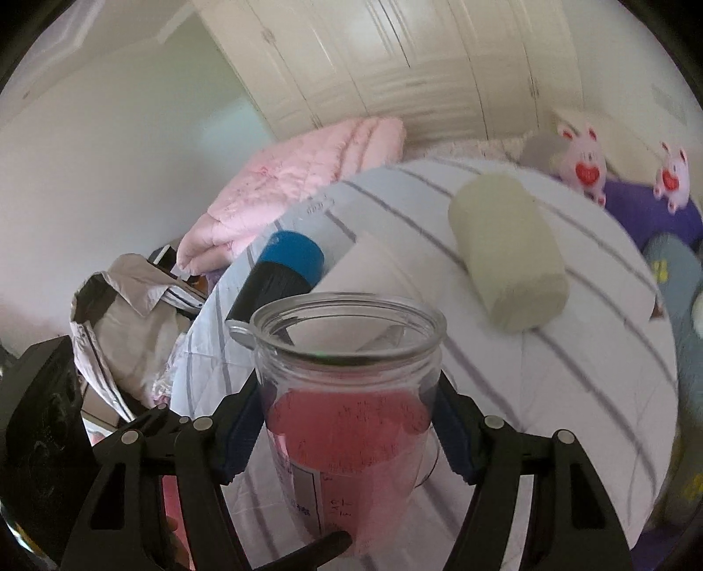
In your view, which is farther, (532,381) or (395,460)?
(532,381)

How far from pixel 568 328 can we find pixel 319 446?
0.186 metres

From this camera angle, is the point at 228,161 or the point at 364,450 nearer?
the point at 364,450

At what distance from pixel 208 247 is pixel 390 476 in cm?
117.1

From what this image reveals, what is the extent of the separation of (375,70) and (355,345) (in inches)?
72.92

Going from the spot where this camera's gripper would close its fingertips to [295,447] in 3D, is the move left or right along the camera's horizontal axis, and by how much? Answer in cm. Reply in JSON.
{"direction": "left", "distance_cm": 1.8}

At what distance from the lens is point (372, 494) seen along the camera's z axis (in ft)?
0.257

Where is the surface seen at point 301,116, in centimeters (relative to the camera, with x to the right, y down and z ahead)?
(-32.9, -136.1, 164.2)

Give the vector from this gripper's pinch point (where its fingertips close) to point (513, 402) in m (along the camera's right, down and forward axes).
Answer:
(0.105, 0.028, 0.011)

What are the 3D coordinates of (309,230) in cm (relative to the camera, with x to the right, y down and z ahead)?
(-4.8, -9.3, 34.9)

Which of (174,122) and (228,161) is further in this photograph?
(228,161)

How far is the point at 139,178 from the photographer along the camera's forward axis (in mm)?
1654

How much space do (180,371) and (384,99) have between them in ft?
6.110

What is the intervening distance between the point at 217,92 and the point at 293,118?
55.09 inches

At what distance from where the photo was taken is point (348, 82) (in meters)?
1.356

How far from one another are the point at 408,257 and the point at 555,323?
0.147 m

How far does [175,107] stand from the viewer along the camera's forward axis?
1.719 meters

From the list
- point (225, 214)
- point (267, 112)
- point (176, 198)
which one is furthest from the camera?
point (176, 198)

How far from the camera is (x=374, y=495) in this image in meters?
0.079

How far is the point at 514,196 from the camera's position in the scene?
156mm

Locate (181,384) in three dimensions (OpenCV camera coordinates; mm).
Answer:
(-197, 100, 271)

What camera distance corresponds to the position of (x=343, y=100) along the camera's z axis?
1.481 metres

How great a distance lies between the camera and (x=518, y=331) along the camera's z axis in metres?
0.167

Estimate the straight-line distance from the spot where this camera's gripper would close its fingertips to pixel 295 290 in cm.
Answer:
12.4

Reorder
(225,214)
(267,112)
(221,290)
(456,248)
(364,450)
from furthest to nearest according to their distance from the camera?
(267,112) → (225,214) → (221,290) → (456,248) → (364,450)

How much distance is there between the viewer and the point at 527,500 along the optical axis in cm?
9.8

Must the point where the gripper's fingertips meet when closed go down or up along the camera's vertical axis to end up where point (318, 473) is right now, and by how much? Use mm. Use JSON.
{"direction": "down", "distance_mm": 21}
